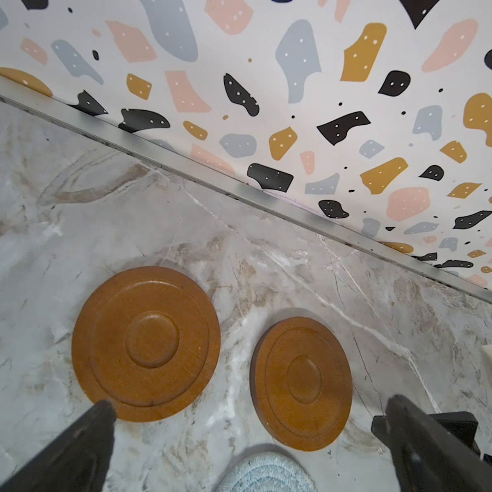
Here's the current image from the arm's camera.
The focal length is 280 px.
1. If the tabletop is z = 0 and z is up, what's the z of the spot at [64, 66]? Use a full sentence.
The spot at [64, 66] is 2.2cm above the tabletop.
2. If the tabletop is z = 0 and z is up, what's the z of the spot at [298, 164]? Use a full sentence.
Measured up from the tabletop, the spot at [298, 164] is at 3.6cm.
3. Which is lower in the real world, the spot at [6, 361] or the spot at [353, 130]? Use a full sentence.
The one that's lower is the spot at [6, 361].
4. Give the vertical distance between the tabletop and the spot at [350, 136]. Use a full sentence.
The spot at [350, 136] is 9.1cm above the tabletop.
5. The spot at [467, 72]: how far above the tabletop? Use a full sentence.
Relative to the tabletop, the height of the spot at [467, 72] is 17.9cm.
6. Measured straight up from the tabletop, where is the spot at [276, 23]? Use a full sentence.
Measured up from the tabletop, the spot at [276, 23] is at 13.6cm.
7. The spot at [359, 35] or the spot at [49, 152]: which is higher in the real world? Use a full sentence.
The one that's higher is the spot at [359, 35].
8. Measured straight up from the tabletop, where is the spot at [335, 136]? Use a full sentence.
Measured up from the tabletop, the spot at [335, 136] is at 8.4cm.
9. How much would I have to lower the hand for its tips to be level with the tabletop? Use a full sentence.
The fingertips are 14.5cm off the tabletop.
